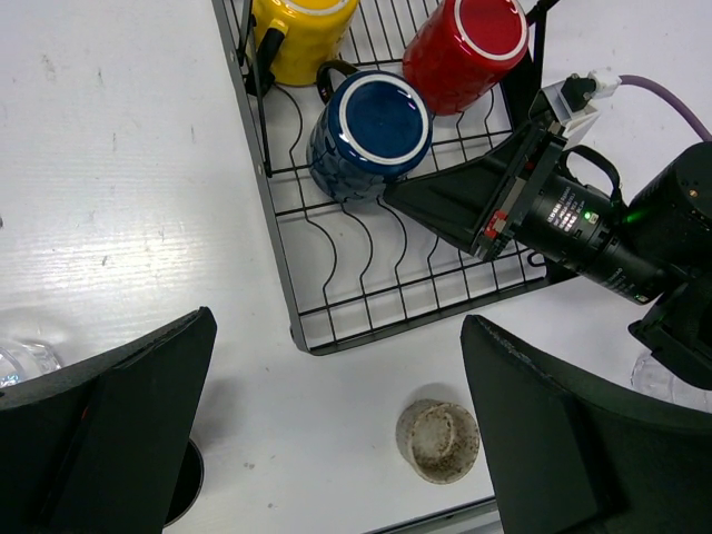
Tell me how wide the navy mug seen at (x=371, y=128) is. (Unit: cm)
roughly 7.8 cm

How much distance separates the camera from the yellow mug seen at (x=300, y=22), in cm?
Somewhere near 31.3 cm.

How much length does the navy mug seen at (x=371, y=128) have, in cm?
I'd say 11.4 cm.

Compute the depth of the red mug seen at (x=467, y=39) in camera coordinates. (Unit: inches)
It's 13.9 in away.

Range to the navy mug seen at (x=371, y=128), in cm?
Maybe 32.6 cm.

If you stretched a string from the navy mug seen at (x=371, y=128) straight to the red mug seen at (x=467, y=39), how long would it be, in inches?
Just about 4.6 in.

